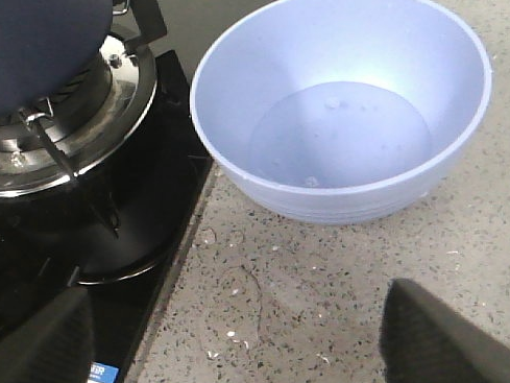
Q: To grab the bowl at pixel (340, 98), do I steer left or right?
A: right
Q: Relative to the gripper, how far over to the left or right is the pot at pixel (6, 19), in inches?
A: left by 4.6
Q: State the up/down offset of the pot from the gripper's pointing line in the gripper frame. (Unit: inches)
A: up by 2.2
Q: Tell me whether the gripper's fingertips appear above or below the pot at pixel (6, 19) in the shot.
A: below
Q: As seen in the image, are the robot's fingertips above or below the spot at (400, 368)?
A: above
